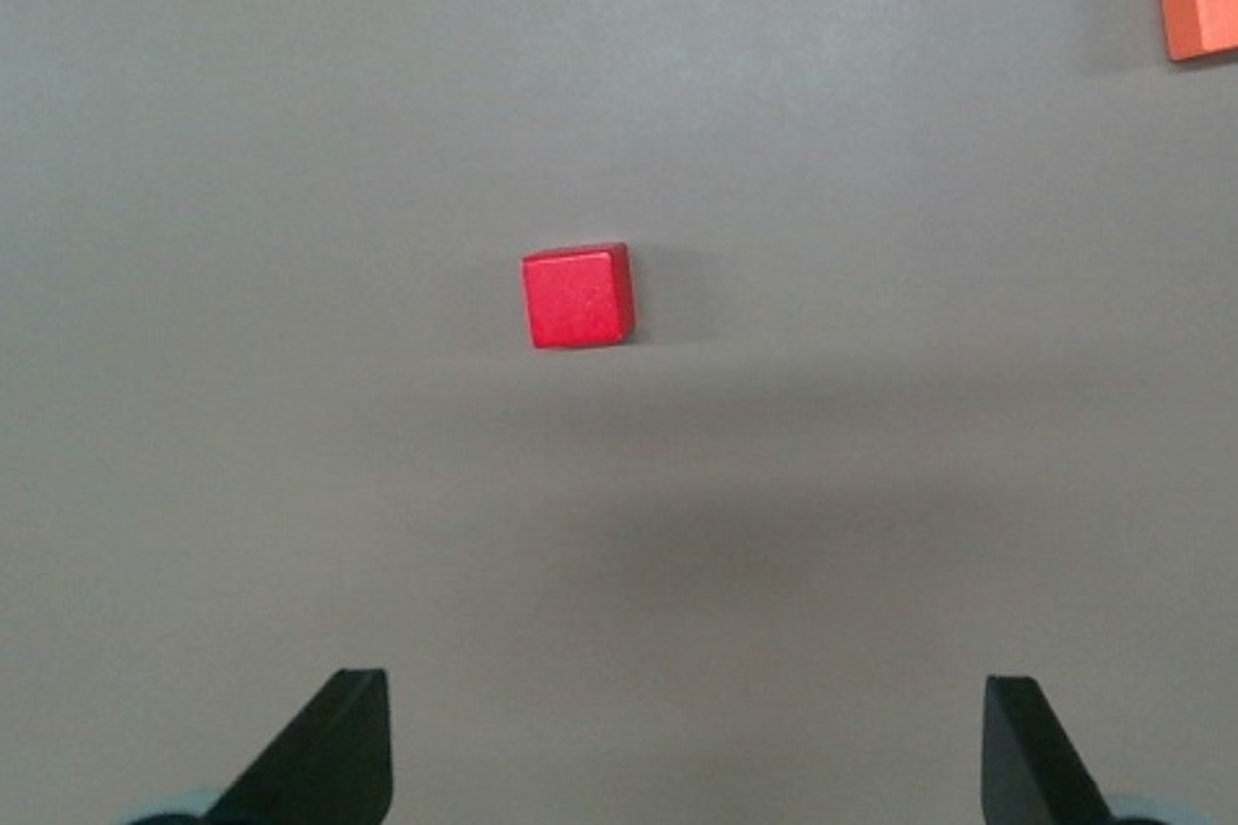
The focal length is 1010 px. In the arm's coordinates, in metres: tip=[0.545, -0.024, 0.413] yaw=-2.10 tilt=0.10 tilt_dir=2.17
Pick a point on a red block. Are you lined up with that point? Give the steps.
Red block: pixel (581, 305)
Going straight down, the gripper lands at: (768, 296)
Gap right in the picture ≈ -0.098 m
Gap up in the picture ≈ 0.003 m
Picture right, in the arm's axes = (cos(yaw), sin(yaw)) = (cos(-2.10), sin(-2.10)) = (-0.505, -0.863)
Picture up, in the arm's axes = (-sin(yaw), cos(yaw)) = (0.863, -0.505)
Move = gap right · picture right + gap up · picture up = -0.098 · (-0.505, -0.863) + 0.003 · (0.863, -0.505) = (0.052, 0.083) m
New position = tip + move = (0.545, -0.024) + (0.052, 0.083) = (0.597, 0.059) m
Distance to move = √(0.052² + 0.083²) = 0.098 m
Lined up (within 0.02 m)? 0.098 ≥ 0.02, so no
